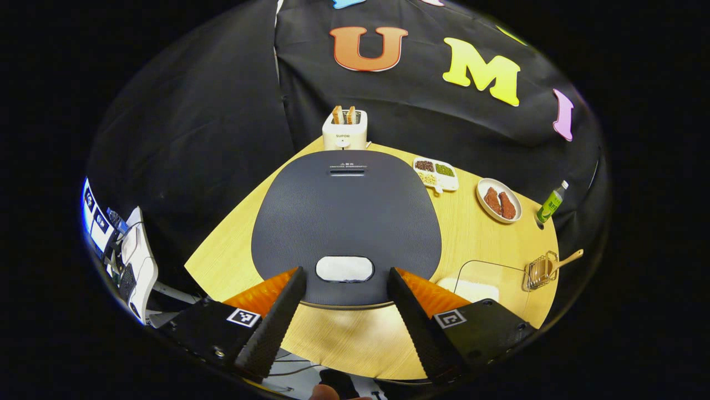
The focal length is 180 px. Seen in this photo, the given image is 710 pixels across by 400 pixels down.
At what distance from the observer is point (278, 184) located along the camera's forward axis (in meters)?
0.211

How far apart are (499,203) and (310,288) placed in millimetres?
589

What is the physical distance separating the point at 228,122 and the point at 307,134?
41.6cm

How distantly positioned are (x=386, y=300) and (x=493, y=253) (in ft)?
1.219

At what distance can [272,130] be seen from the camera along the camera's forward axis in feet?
2.416

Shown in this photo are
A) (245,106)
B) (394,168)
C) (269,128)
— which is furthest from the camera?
(269,128)

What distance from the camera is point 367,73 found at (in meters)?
0.513

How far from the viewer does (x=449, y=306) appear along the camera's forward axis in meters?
0.078

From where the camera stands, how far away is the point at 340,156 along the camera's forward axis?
247mm

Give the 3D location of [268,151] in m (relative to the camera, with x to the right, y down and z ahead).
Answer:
(-0.442, -0.301, 0.796)

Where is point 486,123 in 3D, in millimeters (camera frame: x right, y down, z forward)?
(526, -361, 490)

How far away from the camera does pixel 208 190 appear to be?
0.651 meters

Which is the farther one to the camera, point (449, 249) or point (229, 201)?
point (229, 201)

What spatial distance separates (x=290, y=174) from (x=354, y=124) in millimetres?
288

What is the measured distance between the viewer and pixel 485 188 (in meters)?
0.480

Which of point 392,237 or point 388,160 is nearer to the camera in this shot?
point 392,237

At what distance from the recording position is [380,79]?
20.52 inches

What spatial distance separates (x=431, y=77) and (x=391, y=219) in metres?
0.665

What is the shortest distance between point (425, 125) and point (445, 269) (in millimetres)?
599

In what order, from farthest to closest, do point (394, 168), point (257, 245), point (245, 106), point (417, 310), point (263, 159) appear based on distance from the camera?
point (263, 159) > point (245, 106) > point (394, 168) > point (257, 245) > point (417, 310)

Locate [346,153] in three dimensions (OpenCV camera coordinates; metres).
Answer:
(-0.012, -0.083, 0.253)

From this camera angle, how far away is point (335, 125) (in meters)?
0.419

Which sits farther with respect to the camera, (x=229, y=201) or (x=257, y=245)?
(x=229, y=201)
